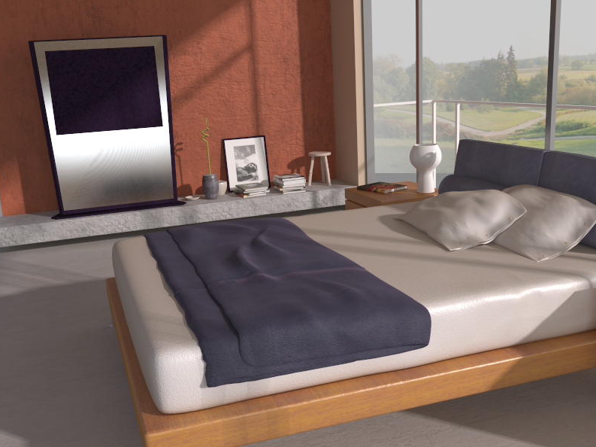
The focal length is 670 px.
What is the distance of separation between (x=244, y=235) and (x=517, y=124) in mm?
20352

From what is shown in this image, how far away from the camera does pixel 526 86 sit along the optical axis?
22.0 metres

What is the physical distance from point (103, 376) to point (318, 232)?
1412mm

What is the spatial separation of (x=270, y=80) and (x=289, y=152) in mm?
783

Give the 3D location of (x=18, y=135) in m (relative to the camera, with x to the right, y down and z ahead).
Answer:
(-2.65, -0.84, 6.26)

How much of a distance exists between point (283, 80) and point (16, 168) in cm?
282

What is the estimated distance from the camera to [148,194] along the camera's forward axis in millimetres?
6301

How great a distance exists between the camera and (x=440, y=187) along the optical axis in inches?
172

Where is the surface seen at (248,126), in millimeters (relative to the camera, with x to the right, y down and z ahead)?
(-521, -1010, 6998)

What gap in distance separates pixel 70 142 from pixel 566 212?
4.40m

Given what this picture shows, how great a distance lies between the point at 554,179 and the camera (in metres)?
3.66

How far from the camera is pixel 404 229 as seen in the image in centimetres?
377

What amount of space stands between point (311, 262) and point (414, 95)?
21.0 metres

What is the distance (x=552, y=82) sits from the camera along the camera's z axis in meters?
4.22

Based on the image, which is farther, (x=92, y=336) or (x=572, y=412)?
(x=92, y=336)

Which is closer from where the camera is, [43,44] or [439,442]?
[439,442]

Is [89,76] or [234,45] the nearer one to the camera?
[89,76]

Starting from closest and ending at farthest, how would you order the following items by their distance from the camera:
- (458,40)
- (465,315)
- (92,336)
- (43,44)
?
(465,315) → (92,336) → (43,44) → (458,40)

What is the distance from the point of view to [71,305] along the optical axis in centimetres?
452

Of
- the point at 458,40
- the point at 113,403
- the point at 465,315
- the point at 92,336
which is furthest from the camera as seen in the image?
the point at 458,40

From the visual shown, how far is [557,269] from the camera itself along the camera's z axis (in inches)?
116

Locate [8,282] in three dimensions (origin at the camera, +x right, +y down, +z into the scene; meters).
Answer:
(-2.26, 0.46, 5.11)

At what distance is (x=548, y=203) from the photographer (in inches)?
131
